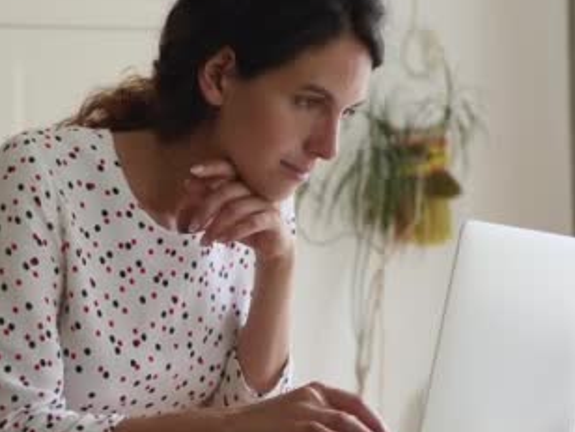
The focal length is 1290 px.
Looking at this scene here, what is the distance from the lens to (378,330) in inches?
154

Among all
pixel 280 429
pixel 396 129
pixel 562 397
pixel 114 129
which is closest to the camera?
pixel 280 429

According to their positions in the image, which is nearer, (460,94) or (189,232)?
(189,232)

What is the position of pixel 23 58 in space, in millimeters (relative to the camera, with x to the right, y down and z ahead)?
(-781, -463, 3787)

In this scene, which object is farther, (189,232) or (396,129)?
(396,129)

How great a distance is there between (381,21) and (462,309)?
1.63ft

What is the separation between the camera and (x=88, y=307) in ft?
4.63

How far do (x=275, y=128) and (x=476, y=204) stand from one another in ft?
8.53

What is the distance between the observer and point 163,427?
1.18 meters

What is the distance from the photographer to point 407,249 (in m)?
3.94

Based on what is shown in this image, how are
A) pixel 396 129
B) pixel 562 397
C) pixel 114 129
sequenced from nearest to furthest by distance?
1. pixel 562 397
2. pixel 114 129
3. pixel 396 129

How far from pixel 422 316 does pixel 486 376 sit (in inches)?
108

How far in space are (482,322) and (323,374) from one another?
2681mm

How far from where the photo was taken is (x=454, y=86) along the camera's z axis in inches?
157

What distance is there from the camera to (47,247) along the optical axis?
134 cm

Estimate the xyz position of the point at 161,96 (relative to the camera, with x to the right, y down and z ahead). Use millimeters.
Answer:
(-161, -152, 1640)

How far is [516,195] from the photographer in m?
4.02

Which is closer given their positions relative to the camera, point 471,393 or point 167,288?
point 471,393

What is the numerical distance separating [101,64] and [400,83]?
2.99ft

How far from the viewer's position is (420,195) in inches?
153

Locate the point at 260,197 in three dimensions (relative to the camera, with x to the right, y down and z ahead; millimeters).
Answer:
(-32, -22, 1500)

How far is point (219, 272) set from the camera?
1583 mm

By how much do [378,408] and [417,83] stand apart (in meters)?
1.00
